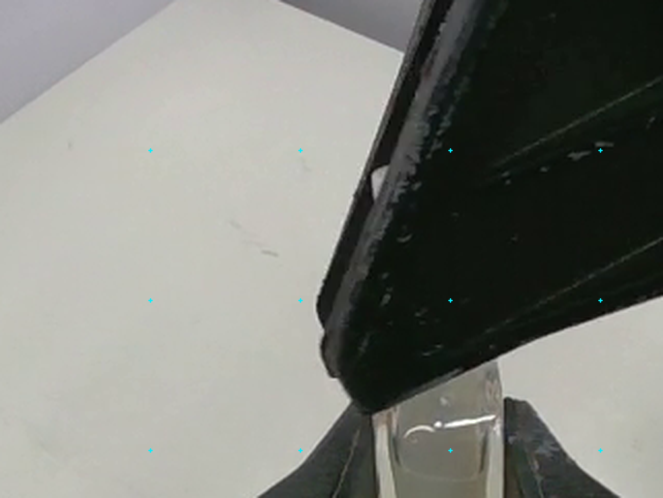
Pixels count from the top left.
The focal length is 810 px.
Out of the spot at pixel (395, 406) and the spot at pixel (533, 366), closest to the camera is the spot at pixel (395, 406).
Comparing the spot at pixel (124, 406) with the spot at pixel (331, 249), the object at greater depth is the spot at pixel (331, 249).
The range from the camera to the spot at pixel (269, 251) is 67.1 cm.
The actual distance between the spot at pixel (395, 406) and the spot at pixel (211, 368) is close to 49.3 cm.
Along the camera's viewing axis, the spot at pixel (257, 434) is 56.1 cm out.
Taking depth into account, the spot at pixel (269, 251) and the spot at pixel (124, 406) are 16.9 cm apart.
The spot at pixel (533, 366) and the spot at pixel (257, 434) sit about 20.8 cm from each other.
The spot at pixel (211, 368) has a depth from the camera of 59.7 cm.
